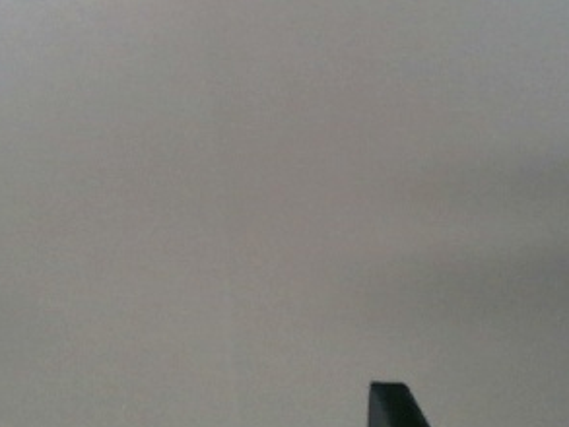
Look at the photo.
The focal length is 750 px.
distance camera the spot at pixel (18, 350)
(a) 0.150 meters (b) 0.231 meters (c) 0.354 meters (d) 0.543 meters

(d) 0.543 meters

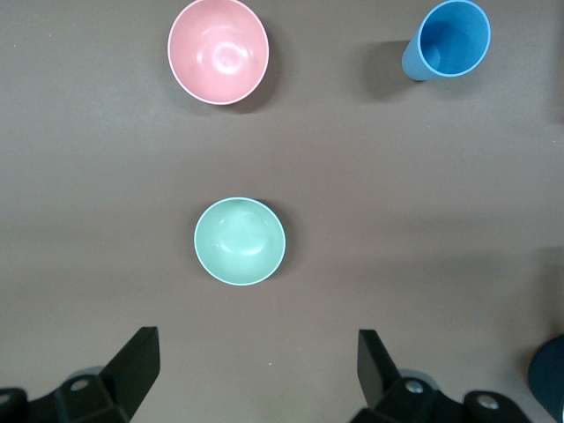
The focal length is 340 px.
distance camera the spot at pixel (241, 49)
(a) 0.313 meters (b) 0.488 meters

(b) 0.488 meters

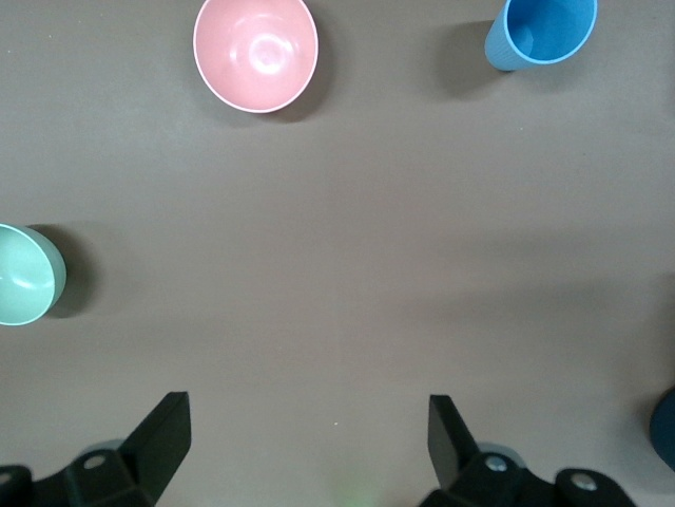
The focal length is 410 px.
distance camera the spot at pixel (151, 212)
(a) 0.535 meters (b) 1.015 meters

(a) 0.535 meters

